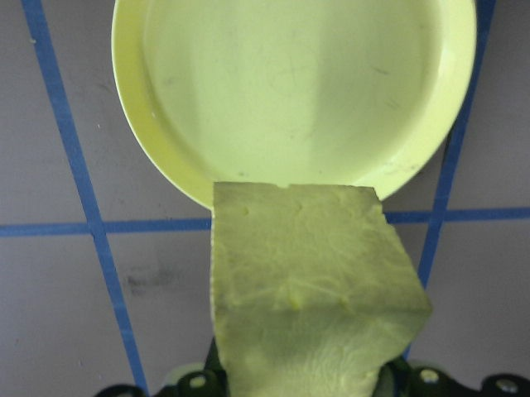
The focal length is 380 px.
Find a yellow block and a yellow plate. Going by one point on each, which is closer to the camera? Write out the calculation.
Yellow block: pixel (306, 281), depth: about 11.0 cm
Yellow plate: pixel (290, 83), depth: about 21.0 cm
Comparison: 11.0 < 21.0
Answer: yellow block
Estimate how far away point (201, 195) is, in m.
0.235
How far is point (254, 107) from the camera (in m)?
0.215
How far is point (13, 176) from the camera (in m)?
0.234
